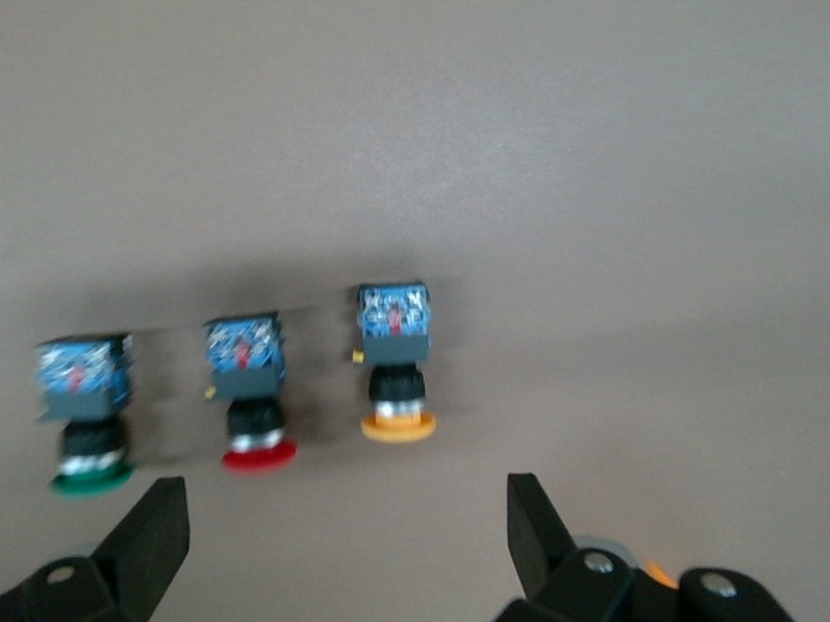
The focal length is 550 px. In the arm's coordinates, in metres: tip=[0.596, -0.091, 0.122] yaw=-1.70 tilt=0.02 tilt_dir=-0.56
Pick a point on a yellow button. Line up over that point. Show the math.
Yellow button: at (397, 355)
Spot straight below the gripper: (359, 368)
Error right in the image ≈ 0.021 m
Error up in the image ≈ 0.013 m
Image right, in the arm's axes = (cos(yaw), sin(yaw)) = (cos(-1.70), sin(-1.70)) = (-0.129, -0.992)
Image up, in the arm's axes = (-sin(yaw), cos(yaw)) = (0.992, -0.129)
Move = error right × image right + error up × image up = 0.021 × (-0.129, -0.992) + 0.013 × (0.992, -0.129) = (0.010, -0.023) m
Goal = tip + move = (0.596, -0.091) + (0.010, -0.023) = (0.606, -0.114) m
Distance to move = √(0.010² + (-0.023)²) = 0.025 m
Lined up before the move (within 0.02 m)? 0.025 ≥ 0.02, so no
